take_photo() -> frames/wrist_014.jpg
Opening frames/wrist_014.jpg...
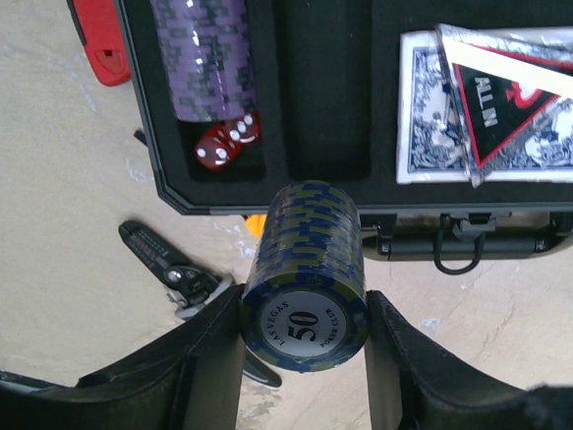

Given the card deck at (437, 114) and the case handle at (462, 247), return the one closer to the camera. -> The nearer one is the card deck.
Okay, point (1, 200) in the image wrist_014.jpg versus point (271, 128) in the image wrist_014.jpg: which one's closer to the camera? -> Point (271, 128) in the image wrist_014.jpg is the nearer one.
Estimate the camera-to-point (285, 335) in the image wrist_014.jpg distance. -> That's 0.097 metres.
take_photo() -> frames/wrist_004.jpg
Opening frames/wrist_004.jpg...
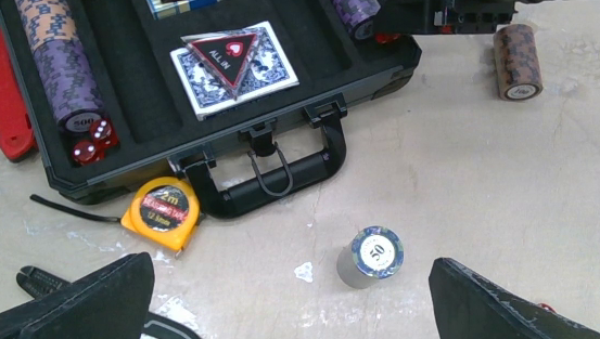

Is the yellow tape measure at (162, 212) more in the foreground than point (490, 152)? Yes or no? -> yes
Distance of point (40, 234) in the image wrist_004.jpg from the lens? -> Close to 0.396 metres.
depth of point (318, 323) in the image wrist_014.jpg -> It's about 0.104 metres away.
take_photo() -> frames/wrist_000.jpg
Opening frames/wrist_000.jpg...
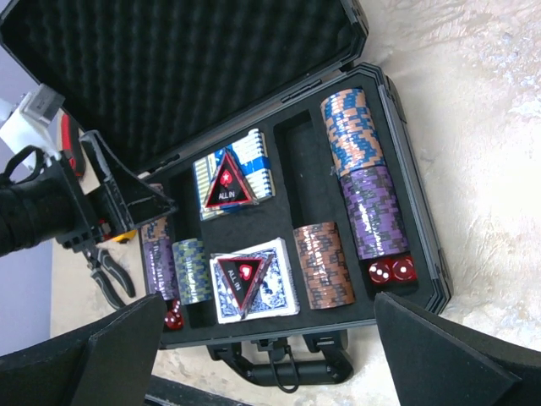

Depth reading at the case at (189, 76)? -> The camera is 0.380 metres from the case at (189, 76).
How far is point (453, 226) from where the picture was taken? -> It's 0.304 metres away.
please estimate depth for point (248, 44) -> 0.342 metres or so.
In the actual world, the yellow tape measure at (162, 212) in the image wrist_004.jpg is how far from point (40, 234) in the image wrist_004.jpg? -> 0.106 metres
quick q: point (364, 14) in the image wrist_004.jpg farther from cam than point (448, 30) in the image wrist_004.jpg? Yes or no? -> yes
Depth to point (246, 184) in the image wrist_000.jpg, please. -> The camera is 0.347 metres from point (246, 184) in the image wrist_000.jpg.
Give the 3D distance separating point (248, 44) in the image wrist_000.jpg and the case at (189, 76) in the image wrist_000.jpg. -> roughly 0.075 metres
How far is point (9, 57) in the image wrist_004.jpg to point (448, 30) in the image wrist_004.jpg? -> Roughly 0.378 metres.
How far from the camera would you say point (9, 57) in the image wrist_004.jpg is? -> Roughly 0.426 metres from the viewpoint.
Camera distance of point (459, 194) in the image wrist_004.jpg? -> It's roughly 0.441 metres from the lens.
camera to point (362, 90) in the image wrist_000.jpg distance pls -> Somewhere near 0.304 metres.
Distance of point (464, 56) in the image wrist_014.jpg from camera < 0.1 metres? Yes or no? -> no
